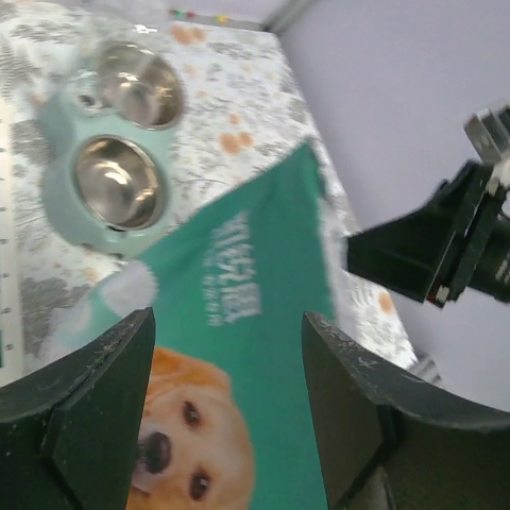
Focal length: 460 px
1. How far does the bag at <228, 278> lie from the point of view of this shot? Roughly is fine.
25 centimetres, roughly.
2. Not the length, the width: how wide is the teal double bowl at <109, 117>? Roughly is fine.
14 centimetres wide.
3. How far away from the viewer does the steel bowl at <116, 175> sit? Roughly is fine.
Its depth is about 56 centimetres.
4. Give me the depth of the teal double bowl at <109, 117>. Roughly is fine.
Roughly 55 centimetres from the viewpoint.
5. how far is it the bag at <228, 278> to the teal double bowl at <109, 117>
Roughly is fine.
About 38 centimetres apart.
